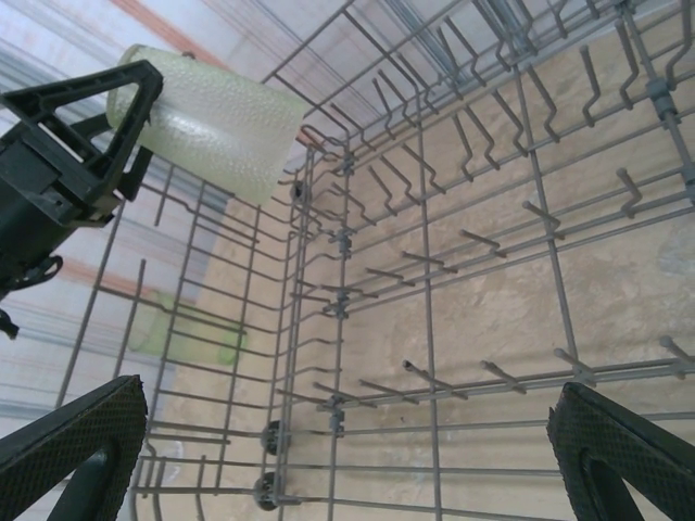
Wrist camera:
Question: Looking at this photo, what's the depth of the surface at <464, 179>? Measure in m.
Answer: Looks like 0.422 m.

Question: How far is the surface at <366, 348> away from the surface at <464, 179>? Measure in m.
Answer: Roughly 0.199 m in a straight line.

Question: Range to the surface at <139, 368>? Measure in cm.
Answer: Depth: 76.7 cm.

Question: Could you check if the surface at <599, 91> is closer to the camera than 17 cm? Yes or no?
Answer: No

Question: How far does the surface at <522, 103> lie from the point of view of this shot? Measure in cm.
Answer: 39.2 cm, roughly.

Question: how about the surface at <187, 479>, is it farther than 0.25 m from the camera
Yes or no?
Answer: Yes

